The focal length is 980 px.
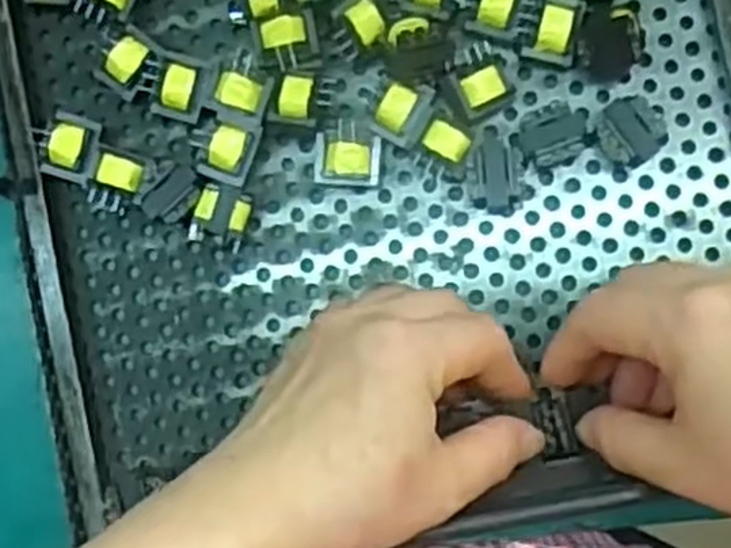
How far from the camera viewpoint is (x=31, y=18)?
0.387 metres

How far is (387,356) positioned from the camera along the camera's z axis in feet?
0.963

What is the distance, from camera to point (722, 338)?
0.274m

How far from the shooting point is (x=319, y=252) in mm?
377

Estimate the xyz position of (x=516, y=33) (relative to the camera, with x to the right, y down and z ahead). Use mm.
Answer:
(54, -86, 353)

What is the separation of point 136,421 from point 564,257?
177 mm

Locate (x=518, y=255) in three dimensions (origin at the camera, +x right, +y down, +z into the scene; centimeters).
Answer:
(5.7, -0.7, 36.8)

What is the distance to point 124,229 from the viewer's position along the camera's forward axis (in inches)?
15.14

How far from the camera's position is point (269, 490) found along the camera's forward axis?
0.276m

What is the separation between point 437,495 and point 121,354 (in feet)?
0.494

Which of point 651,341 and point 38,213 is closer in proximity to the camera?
point 651,341

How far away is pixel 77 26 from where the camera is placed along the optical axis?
390 mm

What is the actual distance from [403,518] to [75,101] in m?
0.213

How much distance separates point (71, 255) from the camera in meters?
0.385

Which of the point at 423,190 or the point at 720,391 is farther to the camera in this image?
the point at 423,190

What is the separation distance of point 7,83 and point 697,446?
11.00 inches

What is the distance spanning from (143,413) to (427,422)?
0.139m

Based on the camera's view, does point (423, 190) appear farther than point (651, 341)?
Yes

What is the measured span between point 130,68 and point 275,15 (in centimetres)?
5.8

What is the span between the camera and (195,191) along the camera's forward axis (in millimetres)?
364

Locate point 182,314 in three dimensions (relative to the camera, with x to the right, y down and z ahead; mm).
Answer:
(-72, 16, 383)
